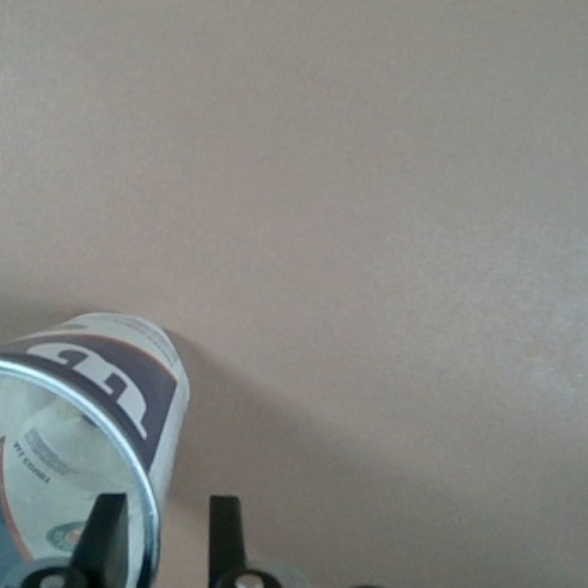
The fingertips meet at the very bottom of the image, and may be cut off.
* **the can located at column 94, row 379 forward offset from the fingertips along the gripper's pointing direction (cm):** 0.6
* **TCP correction for the can located at column 94, row 379 (cm; use signs: + is right and up):** [-1.8, +4.5]
